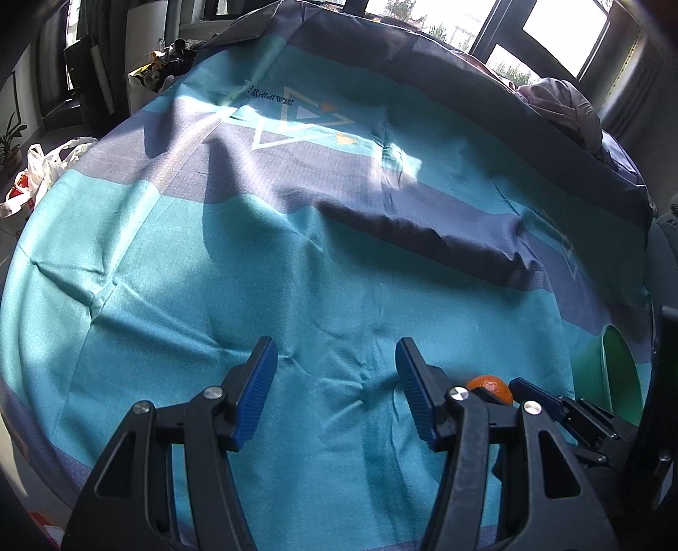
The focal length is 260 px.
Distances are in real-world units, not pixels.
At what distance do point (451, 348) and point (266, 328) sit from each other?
15.2cm

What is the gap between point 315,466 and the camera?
12.6cm

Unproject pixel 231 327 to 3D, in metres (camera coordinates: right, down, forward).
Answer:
(-0.070, 0.032, 0.156)

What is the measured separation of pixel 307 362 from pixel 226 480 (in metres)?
0.120

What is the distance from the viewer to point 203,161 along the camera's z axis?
243 millimetres

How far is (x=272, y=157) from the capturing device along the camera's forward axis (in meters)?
0.276

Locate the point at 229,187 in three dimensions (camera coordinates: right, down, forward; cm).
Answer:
(-10.2, -8.4, 21.5)

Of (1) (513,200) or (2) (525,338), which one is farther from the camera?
(1) (513,200)

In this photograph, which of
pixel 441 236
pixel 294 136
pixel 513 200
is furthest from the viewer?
pixel 513 200

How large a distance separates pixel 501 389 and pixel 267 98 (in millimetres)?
493

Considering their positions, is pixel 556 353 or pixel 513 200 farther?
pixel 513 200

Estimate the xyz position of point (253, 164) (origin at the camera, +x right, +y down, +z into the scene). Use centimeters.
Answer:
(-9.3, -12.2, 25.1)

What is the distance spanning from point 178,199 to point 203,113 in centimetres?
16.8

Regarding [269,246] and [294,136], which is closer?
[269,246]

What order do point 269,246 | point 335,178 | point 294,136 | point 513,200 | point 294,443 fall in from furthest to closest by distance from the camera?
point 513,200 > point 294,136 > point 335,178 > point 269,246 > point 294,443

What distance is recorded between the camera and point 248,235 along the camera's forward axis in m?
0.187

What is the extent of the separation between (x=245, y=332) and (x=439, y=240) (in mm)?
186

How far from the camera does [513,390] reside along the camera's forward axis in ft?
0.515

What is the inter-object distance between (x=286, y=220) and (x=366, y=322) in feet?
0.333

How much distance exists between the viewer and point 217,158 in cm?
24.2

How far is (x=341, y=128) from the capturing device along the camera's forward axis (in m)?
0.359

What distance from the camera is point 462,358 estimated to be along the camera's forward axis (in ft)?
0.655

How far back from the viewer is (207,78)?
11.68 inches
